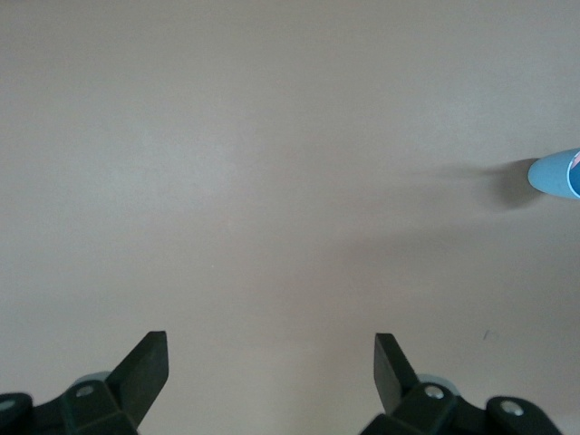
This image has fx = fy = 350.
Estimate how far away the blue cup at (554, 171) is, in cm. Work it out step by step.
Actual size ≈ 6.1 cm
Endpoints: (554, 154), (554, 194)
Apparent size = 194 − 154 = 40 px
Depth = focal length × actual size ÷ apparent size = 350 × 6.1 ÷ 40 = 53.4 cm
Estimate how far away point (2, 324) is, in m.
0.628
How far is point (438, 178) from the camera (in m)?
0.588
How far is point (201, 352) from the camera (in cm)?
63.0
